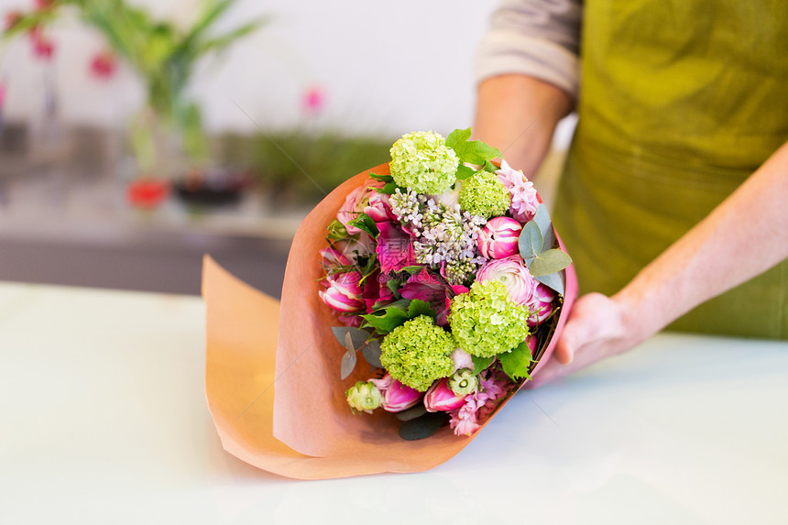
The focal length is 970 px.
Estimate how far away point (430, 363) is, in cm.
93.6
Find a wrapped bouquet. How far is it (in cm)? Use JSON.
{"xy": [389, 317], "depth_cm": 95.4}
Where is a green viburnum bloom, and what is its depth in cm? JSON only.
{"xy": [487, 320], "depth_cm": 90.8}
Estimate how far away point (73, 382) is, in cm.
110.7
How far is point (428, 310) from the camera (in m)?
0.97
